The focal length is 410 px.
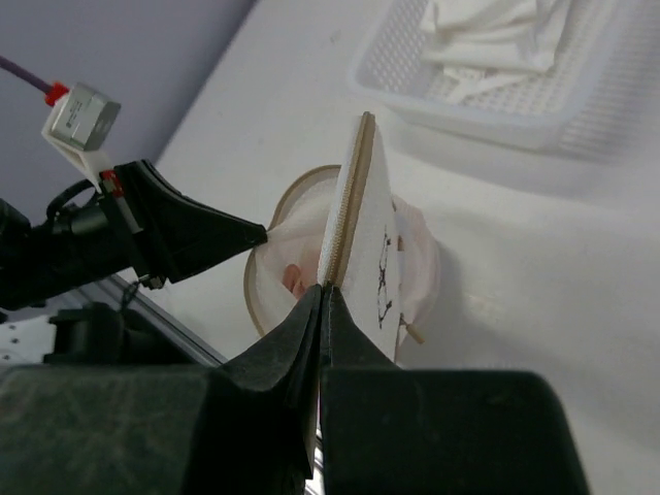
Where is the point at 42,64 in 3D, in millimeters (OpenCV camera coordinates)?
(-455, -279, 618)

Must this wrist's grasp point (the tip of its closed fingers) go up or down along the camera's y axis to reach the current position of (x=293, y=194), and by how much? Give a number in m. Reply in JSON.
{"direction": "up", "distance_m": 0.065}

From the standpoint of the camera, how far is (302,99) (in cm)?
66.0

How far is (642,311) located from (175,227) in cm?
41.8

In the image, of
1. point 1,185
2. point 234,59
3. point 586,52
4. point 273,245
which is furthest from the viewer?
point 234,59

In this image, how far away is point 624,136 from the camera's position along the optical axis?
0.426 metres

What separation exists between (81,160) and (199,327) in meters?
0.343

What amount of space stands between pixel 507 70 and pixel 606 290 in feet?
0.948

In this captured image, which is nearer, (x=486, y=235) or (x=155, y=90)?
(x=486, y=235)

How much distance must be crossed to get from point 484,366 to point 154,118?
28.57 inches

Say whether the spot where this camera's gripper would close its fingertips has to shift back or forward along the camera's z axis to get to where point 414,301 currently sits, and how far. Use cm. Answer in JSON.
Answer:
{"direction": "forward", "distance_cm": 19.6}

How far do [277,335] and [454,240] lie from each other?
0.398 meters

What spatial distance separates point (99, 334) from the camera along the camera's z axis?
48.3 centimetres

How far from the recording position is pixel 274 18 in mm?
775

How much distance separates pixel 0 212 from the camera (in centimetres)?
26.1

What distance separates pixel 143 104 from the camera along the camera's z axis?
0.755 m

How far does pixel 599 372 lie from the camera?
14.32 inches

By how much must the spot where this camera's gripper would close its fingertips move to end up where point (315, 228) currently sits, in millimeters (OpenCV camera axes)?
(-15, -33, 204)

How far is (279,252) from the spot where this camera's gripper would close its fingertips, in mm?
218

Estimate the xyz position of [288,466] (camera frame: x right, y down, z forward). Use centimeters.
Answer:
(-0.8, 3.7, 6.7)

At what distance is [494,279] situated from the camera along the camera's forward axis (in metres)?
0.432

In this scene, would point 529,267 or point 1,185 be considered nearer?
point 529,267

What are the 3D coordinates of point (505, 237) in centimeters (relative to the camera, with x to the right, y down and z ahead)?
(18.3, -0.8, 44.2)

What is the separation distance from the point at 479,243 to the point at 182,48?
0.677 meters

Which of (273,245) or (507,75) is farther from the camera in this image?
(507,75)

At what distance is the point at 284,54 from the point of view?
723 millimetres

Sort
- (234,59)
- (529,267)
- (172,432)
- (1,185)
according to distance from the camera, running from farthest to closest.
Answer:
(234,59)
(1,185)
(529,267)
(172,432)
